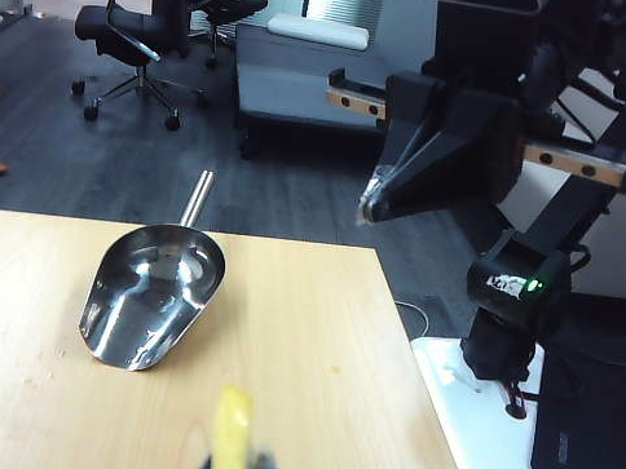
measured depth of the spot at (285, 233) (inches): 91.9
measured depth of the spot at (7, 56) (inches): 143.5
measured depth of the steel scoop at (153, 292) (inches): 23.5
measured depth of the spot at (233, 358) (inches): 21.7
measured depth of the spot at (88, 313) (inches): 21.0
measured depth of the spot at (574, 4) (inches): 13.3
